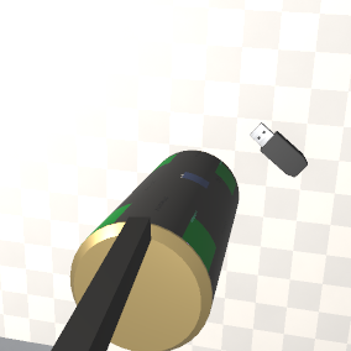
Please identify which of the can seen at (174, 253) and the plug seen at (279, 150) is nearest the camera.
can
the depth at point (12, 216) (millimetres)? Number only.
339
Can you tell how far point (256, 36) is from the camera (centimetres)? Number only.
24.0
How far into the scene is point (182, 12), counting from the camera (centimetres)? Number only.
24.8
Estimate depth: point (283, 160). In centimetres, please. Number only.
25.3
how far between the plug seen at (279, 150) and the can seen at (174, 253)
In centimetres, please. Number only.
12.1
